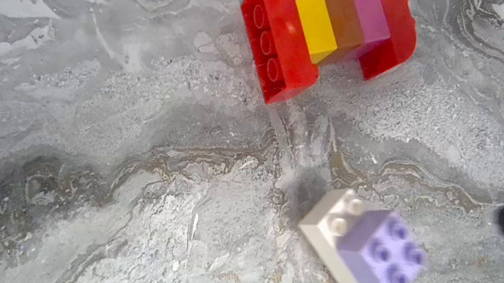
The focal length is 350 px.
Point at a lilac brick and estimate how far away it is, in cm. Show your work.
Pixel: (382, 255)
Edges: (354, 275), (411, 236)
Span in the image = sqrt((411 - 354)^2 + (275 - 236)^2) = 69 px
Real span ≈ 3.6 cm
Depth = focal length * real span / span in the image = 350 * 3.6 / 69 = 18.3 cm
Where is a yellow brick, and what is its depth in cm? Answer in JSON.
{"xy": [312, 8], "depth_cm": 20.5}
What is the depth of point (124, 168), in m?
0.203
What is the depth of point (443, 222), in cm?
24.7
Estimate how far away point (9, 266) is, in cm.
18.5
